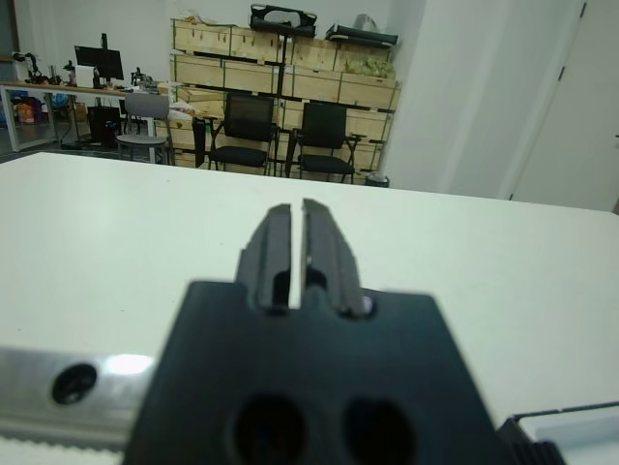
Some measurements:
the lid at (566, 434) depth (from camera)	15.7cm.
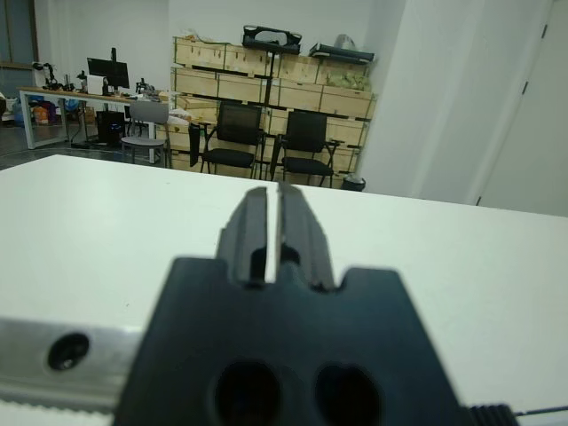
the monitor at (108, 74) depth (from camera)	321.2cm.
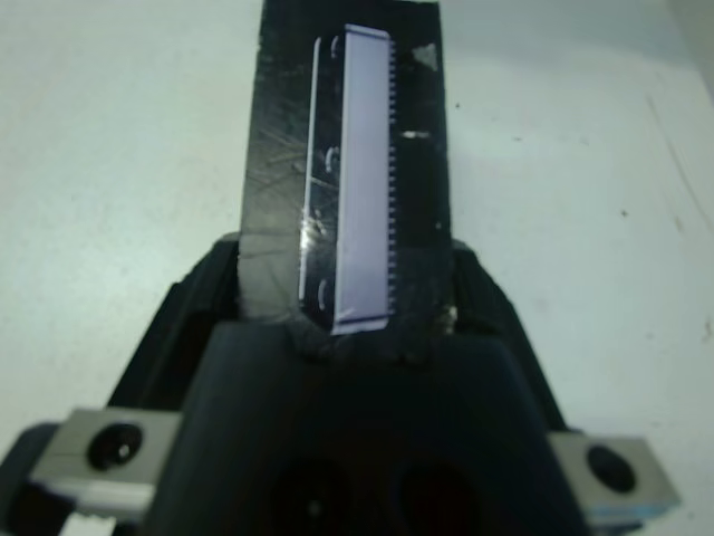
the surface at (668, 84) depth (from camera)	19.1cm.
